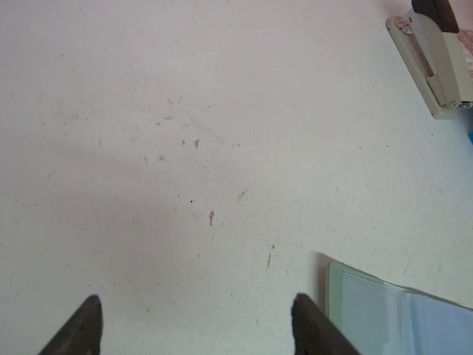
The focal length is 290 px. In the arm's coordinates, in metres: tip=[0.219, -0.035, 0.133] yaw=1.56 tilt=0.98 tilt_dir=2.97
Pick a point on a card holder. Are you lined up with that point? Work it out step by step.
Card holder: at (409, 342)
Where the gripper would land if lowered vertically: (153, 316)
Offset right in the picture ~ 0.200 m
Offset up in the picture ~ -0.019 m
Picture right, in the arm's axes = (cos(yaw), sin(yaw)) = (cos(1.56), sin(1.56)) = (0.011, 1.000)
Picture up, in the arm's axes = (-sin(yaw), cos(yaw)) = (-1.000, 0.011)
Move = offset right * picture right + offset up * picture up = 0.200 * (0.011, 1.000) + (-0.019) * (-1.000, 0.011) = (0.021, 0.200) m
Goal = tip + move = (0.219, -0.035) + (0.021, 0.200) = (0.240, 0.165) m
Length of the move = sqrt(0.021**2 + 0.200**2) = 0.201 m
Lined up (within 0.02 m)? 0.201 >= 0.02, so no
